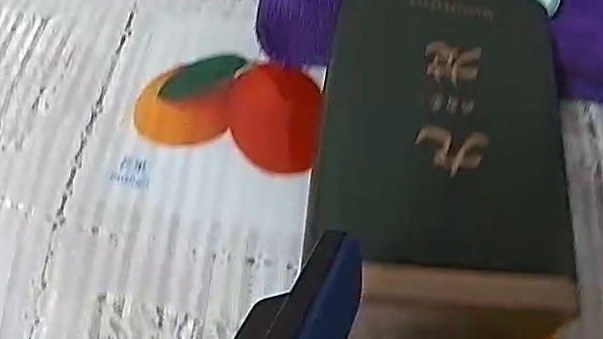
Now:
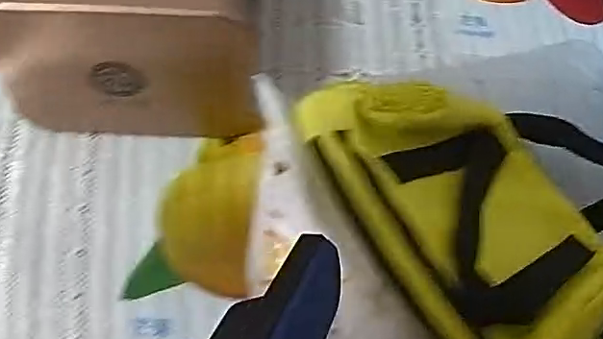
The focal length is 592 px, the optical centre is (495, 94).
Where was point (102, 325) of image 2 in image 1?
out of view
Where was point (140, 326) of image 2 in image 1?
out of view
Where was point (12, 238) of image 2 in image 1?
out of view
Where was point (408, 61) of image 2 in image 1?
out of view
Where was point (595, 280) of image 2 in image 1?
out of view
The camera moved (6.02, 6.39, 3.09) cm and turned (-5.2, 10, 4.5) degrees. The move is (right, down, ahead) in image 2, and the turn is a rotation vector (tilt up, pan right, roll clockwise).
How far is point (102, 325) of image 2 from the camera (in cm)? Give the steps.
In image 1: out of view, so can't triangulate
Depth ≈ 13.0 cm
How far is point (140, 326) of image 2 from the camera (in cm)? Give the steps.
In image 1: out of view, so can't triangulate
Depth ≈ 13.5 cm
